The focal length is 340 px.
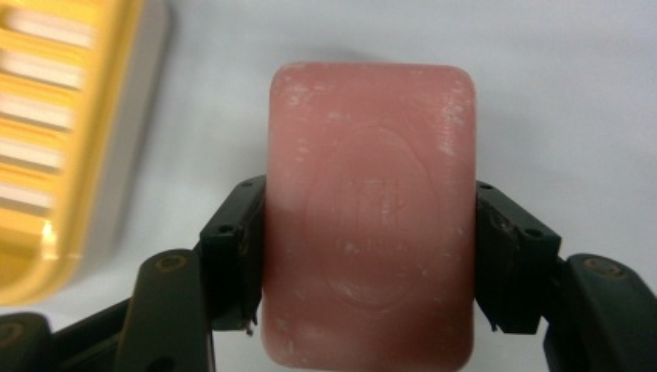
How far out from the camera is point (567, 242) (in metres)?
0.146

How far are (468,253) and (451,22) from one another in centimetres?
11.2

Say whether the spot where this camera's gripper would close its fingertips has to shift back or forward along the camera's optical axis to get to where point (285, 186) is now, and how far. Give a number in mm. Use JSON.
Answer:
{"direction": "back", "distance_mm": 31}

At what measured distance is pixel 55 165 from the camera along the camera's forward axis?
134mm

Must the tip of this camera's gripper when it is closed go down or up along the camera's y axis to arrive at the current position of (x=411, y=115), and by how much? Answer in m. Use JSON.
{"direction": "up", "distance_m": 0.023}

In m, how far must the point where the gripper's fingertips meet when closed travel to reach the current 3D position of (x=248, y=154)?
0.057

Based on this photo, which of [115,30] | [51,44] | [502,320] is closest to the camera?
[502,320]

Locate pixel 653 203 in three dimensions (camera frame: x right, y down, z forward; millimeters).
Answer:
(142, 8, 147)

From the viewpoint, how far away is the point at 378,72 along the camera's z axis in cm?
8.1

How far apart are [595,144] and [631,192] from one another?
0.086 ft

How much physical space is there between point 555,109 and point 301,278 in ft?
0.449

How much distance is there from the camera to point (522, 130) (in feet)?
0.480

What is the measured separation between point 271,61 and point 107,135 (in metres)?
0.070

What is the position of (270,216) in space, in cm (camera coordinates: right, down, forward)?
(-1.4, 0.8, 8.3)

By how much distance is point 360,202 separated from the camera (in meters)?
0.079

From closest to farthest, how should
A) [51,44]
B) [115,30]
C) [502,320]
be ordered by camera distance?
1. [502,320]
2. [115,30]
3. [51,44]

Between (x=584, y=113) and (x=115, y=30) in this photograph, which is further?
(x=584, y=113)

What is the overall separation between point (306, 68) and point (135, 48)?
0.075m

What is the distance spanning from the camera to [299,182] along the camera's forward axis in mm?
80

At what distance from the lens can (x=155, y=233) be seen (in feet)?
0.473

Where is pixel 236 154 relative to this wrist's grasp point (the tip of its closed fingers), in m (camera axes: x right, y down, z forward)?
(-0.048, -0.020, 0.033)

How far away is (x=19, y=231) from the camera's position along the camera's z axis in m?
0.131

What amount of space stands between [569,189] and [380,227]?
0.378 feet

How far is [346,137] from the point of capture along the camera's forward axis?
79mm

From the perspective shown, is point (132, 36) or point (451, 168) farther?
point (132, 36)

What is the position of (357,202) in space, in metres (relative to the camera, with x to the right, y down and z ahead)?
(0.007, 0.004, 0.079)

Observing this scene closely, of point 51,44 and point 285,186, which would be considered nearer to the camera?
point 285,186
